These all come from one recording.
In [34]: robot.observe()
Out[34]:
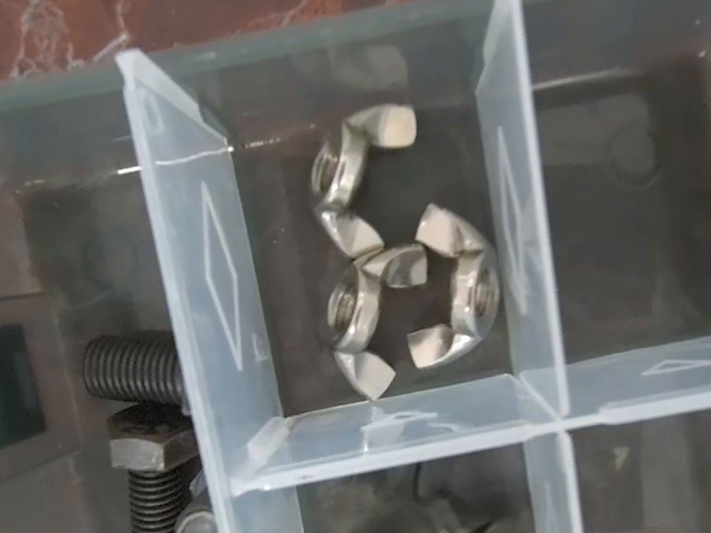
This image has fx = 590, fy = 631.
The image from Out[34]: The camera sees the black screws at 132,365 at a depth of 6 inches.
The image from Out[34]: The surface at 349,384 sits 6 inches from the camera.
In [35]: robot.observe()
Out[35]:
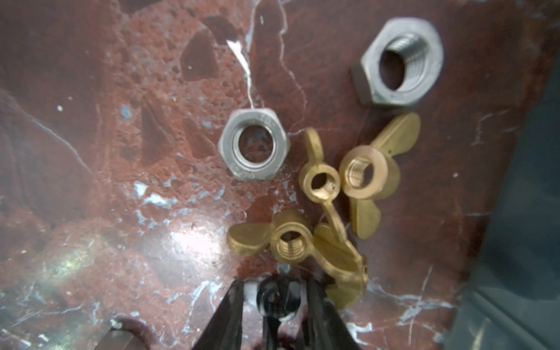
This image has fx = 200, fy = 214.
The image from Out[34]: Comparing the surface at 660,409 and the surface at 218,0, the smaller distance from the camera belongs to the surface at 660,409.
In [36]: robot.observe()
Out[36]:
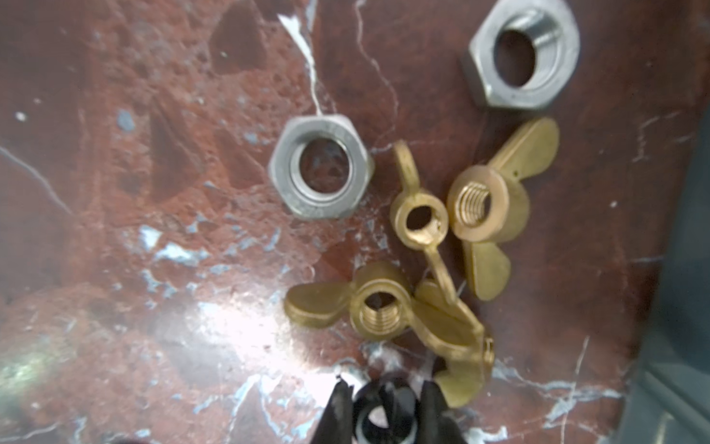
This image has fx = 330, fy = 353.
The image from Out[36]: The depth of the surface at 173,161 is 4 inches.
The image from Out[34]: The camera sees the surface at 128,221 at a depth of 7 inches.
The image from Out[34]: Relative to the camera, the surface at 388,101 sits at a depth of 6 inches.
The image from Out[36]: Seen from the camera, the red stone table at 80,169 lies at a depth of 4 inches.
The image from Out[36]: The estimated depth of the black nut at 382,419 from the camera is 4 inches.
